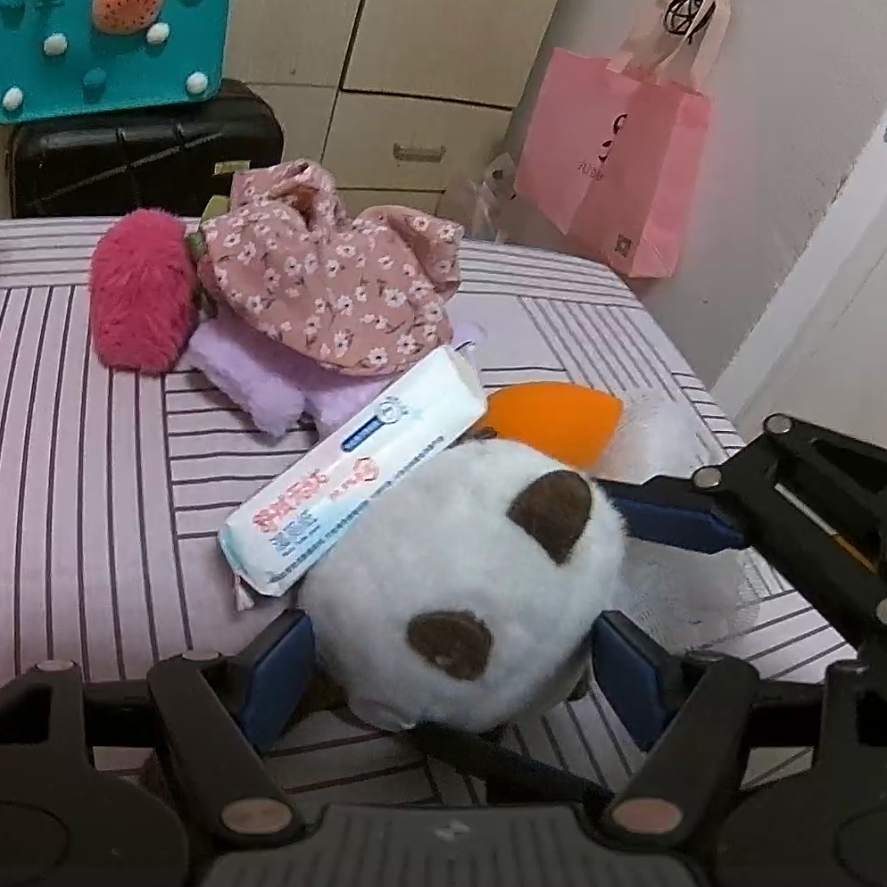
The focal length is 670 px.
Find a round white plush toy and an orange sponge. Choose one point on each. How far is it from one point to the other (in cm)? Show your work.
Round white plush toy: pixel (457, 603), depth ≈ 13.7 cm
Orange sponge: pixel (561, 418), depth ≈ 20.6 cm
Difference across the image ≈ 5.5 cm
Depth difference = 20.6 - 13.7 = 6.9 cm
Distance = sqrt(difference across the image^2 + depth difference^2) = sqrt(5.5^2 + 6.9^2) = 8.8 cm
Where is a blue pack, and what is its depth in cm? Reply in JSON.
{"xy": [100, 15], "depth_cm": 51.0}
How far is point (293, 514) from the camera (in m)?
0.16
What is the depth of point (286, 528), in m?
0.16
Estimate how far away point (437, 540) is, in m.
0.14
